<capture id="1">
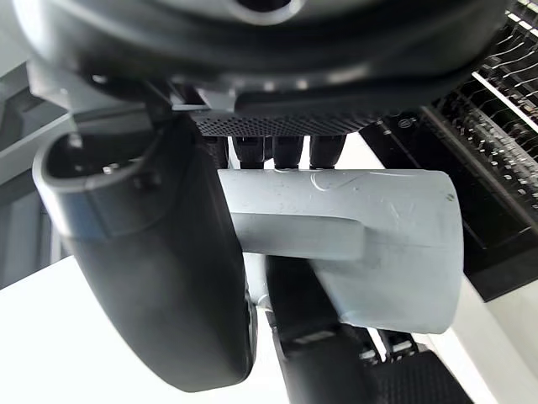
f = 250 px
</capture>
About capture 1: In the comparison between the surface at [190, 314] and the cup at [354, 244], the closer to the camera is the surface at [190, 314].
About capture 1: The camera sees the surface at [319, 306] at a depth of 75 mm.
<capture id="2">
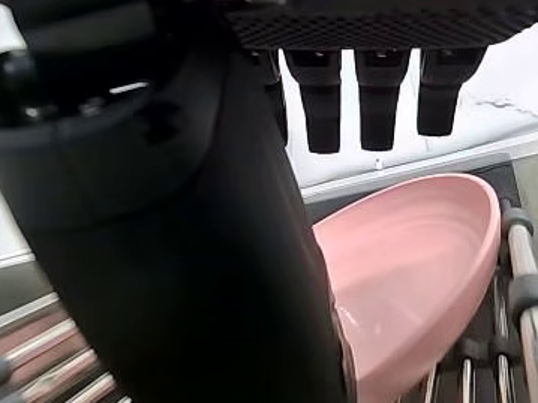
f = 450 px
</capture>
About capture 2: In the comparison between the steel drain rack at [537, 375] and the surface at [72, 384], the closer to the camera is the steel drain rack at [537, 375].
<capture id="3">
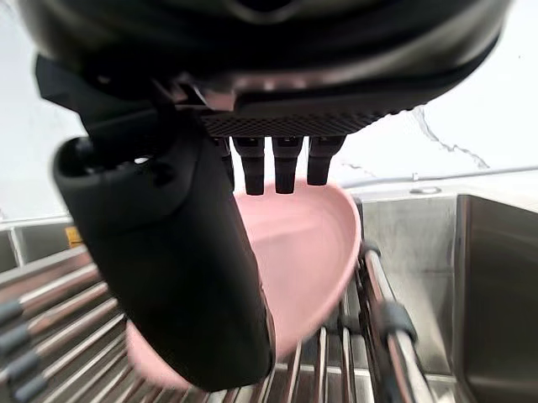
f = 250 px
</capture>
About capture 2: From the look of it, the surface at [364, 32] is 70 mm from the camera.
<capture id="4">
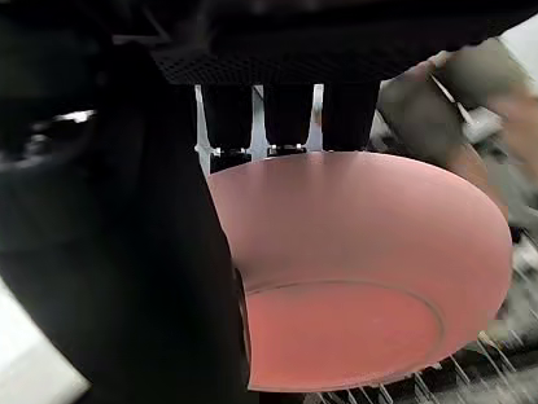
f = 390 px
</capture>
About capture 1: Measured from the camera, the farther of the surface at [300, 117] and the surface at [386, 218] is the surface at [386, 218].
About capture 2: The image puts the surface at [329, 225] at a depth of 270 mm.
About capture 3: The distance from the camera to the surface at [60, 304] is 185 mm.
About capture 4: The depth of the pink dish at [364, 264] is 111 mm.
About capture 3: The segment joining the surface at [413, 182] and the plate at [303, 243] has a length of 237 mm.
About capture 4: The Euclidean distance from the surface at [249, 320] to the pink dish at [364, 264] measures 44 mm.
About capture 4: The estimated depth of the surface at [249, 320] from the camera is 132 mm.
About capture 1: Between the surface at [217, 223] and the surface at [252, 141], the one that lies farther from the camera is the surface at [252, 141].
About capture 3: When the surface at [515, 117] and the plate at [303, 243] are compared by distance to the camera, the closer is the plate at [303, 243].
